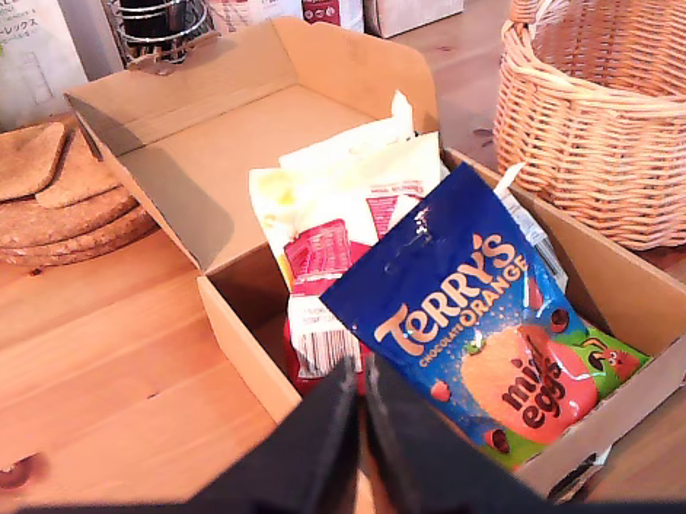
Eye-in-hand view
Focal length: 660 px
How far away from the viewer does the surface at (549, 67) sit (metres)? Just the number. 0.413
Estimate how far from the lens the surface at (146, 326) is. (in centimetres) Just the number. 45.0
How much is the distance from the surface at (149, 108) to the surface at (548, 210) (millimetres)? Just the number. 346
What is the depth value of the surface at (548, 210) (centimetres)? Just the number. 39.9
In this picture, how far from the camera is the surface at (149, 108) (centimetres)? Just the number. 56.0
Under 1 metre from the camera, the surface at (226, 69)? Yes.
